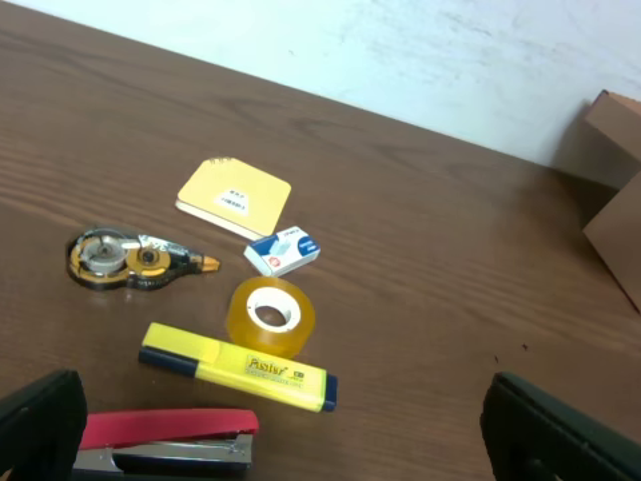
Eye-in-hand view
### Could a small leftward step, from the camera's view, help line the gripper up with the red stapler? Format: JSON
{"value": "yes"}

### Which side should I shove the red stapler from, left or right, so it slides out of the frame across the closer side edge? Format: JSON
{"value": "right"}

